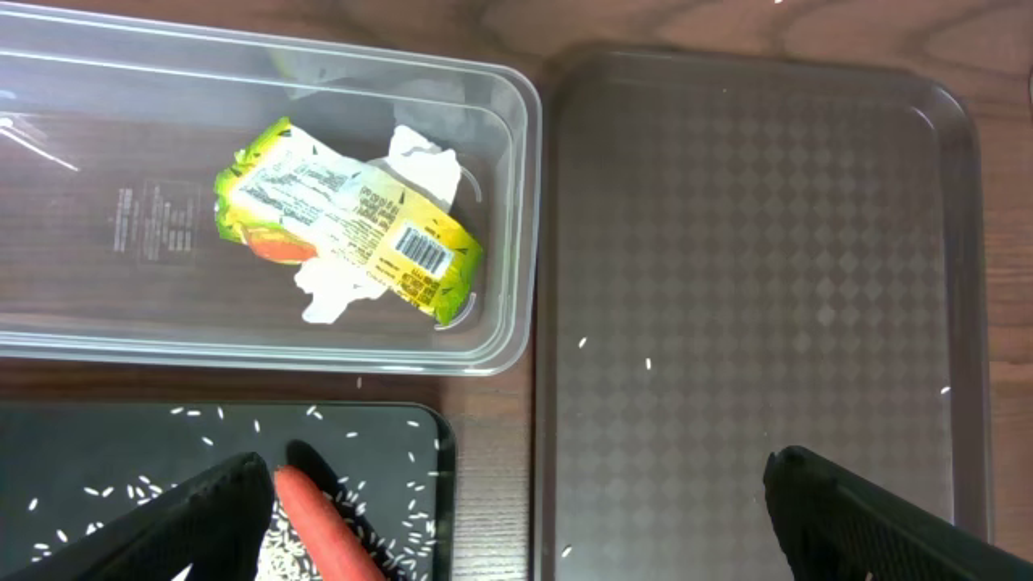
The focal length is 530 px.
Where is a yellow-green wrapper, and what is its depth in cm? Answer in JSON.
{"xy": [347, 218], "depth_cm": 26.3}
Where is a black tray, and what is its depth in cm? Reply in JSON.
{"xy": [97, 444], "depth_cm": 28.1}
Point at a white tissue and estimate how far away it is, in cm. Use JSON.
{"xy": [423, 160], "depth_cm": 28.6}
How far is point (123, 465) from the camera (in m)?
0.282
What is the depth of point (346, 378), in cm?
30.3
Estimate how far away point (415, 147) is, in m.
0.284
